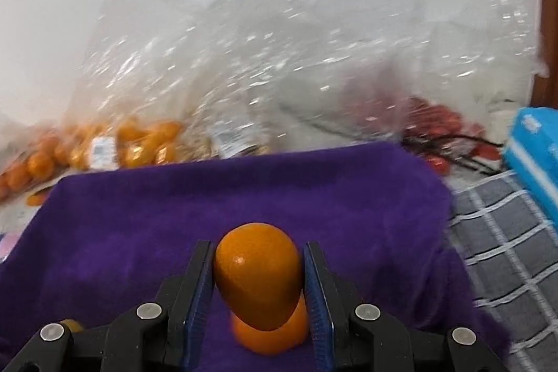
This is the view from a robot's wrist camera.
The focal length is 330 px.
The camera sees the oval orange fruit located at <271, 343> at a depth of 152 millimeters.
In the depth comparison of the purple towel and the small orange fruit located at <256, 259>, the closer one is the small orange fruit.
Measured across, the small orange fruit located at <256, 259> comes to 29 millimeters.
